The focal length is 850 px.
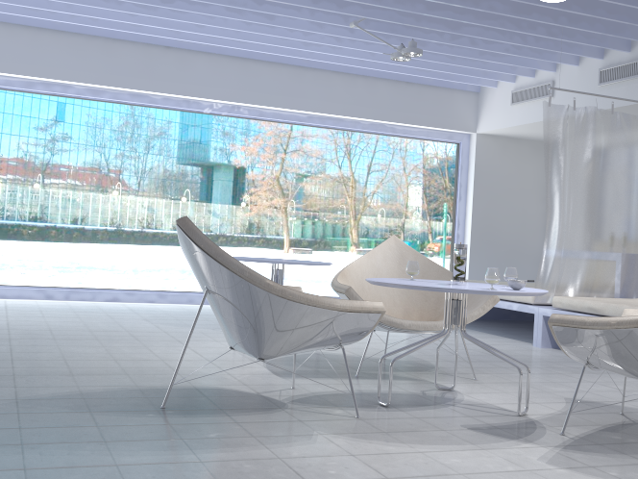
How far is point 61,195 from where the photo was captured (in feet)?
31.4

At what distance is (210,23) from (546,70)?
319 centimetres

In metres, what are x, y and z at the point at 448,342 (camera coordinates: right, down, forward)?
(0.96, 0.77, 6.32)

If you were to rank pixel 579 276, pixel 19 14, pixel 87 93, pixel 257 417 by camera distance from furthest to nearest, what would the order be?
pixel 87 93 → pixel 19 14 → pixel 579 276 → pixel 257 417

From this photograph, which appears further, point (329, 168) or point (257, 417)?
point (329, 168)

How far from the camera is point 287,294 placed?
3190 mm

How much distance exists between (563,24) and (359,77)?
9.42ft

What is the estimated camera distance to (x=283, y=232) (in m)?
10.5

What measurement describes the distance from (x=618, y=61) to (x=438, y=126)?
240 cm

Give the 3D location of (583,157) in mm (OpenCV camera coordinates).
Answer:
(2049, -635, 6478)

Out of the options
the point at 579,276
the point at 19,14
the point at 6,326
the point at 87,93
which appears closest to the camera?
the point at 6,326

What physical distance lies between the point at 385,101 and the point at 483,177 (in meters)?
1.44

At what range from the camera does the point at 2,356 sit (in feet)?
14.8

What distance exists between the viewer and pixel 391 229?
11.0 metres

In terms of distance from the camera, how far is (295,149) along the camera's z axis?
10.5m

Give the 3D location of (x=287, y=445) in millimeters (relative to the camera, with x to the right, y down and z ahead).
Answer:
(-103, 691, 2903)

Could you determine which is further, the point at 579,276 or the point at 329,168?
the point at 329,168

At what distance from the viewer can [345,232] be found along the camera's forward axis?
10752 millimetres

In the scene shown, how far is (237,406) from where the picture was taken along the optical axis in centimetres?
353

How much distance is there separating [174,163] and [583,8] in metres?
5.42

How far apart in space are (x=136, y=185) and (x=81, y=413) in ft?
22.4

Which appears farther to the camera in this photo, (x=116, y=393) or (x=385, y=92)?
(x=385, y=92)

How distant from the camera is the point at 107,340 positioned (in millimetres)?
5391
